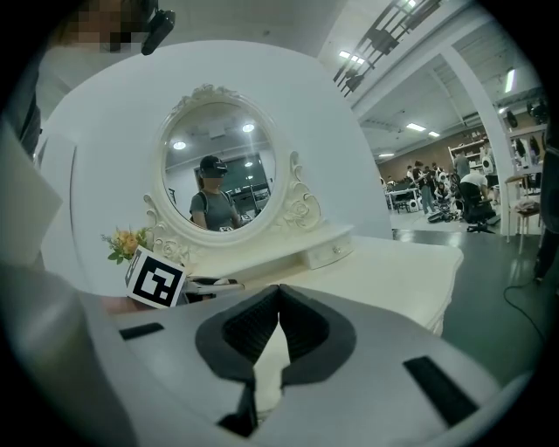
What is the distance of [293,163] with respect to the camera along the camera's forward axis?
0.475m

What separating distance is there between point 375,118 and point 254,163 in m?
3.596

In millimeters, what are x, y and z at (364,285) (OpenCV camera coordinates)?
(178, 135, 234)

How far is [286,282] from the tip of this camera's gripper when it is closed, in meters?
0.281

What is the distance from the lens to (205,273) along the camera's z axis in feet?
1.138

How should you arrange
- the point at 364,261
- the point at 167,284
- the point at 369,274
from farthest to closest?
the point at 364,261, the point at 369,274, the point at 167,284

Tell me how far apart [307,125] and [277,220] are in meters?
0.461

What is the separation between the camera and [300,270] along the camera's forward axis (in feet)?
1.343

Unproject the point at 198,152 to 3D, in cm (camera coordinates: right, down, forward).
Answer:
(-33.0, -28.3, 45.1)

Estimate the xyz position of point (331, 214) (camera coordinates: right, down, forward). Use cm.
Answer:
(21.4, -3.1, 52.7)

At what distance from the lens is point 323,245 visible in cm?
37.7

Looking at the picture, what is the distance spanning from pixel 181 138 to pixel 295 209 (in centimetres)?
56.1

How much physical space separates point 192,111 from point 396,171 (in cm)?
501.5

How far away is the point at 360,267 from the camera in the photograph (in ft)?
1.002

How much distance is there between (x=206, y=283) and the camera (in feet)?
0.734

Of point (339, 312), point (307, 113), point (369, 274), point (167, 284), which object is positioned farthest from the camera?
point (307, 113)

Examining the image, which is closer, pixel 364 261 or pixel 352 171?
pixel 364 261

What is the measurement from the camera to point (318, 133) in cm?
53.4

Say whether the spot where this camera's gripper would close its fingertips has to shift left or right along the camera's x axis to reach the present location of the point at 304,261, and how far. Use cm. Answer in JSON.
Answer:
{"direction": "right", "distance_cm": 8.7}

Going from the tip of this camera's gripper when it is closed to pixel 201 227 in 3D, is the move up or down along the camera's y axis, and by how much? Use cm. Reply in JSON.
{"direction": "up", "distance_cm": 3.3}

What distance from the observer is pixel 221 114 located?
0.452 m

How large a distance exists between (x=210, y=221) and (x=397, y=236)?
2.929 m

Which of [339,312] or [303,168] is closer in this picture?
[339,312]

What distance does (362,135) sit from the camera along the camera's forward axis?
623mm

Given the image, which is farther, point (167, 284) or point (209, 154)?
point (209, 154)

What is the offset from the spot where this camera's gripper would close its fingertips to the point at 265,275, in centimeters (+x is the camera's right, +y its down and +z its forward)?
(-4.5, 13.4, 33.3)

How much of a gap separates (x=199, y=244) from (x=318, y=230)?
42.7 centimetres
